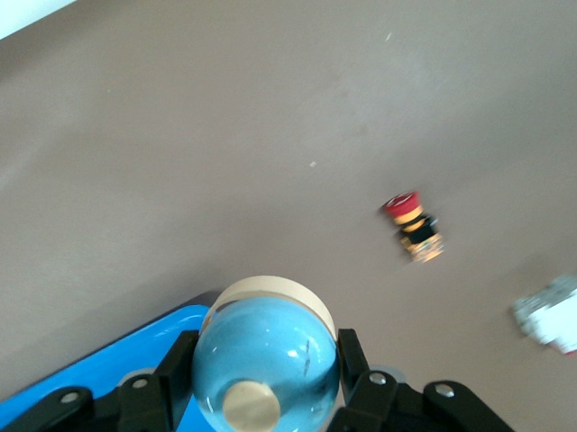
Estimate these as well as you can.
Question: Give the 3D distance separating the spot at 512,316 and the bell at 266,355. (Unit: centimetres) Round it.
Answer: Estimated: 44 cm.

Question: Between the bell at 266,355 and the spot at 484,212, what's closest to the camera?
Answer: I'd say the bell at 266,355.

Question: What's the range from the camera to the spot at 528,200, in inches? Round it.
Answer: Its depth is about 17 in.

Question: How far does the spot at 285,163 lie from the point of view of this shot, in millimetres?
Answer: It's 411 mm away.

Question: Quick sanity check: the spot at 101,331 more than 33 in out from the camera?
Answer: Nope.

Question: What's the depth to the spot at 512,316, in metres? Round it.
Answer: The camera is 0.44 m from the spot at 512,316.

